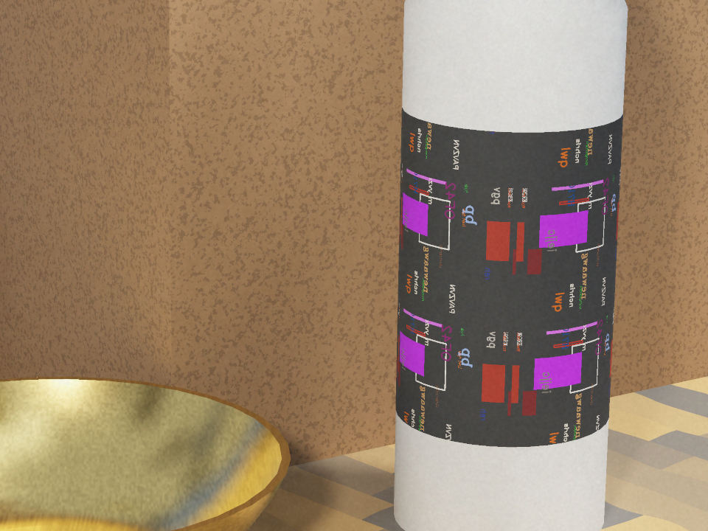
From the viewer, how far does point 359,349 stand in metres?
0.899

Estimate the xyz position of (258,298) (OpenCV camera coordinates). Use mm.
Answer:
(-35, 12, 867)

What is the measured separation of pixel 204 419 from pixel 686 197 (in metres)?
0.251

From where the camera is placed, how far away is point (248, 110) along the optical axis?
2.773 feet

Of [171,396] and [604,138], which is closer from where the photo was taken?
[604,138]

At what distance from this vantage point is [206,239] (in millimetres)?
848

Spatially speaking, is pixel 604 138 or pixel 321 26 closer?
pixel 604 138

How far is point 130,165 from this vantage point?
0.858m

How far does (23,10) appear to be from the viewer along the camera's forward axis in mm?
916

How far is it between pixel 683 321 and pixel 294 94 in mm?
227

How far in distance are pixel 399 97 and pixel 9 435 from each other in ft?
0.628

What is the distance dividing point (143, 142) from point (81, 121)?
0.161 ft

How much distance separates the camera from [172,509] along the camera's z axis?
0.820 m

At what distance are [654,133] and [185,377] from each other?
230mm

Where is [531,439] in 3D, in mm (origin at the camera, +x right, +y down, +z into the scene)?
(61, 59, 801)

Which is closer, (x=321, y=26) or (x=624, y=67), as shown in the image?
(x=624, y=67)

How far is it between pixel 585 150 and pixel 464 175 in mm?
41

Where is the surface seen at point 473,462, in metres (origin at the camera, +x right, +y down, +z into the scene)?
(0.041, 0.068, 0.805)

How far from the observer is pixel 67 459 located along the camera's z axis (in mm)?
845

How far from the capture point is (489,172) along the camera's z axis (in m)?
0.776

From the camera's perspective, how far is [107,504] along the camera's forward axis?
832 millimetres
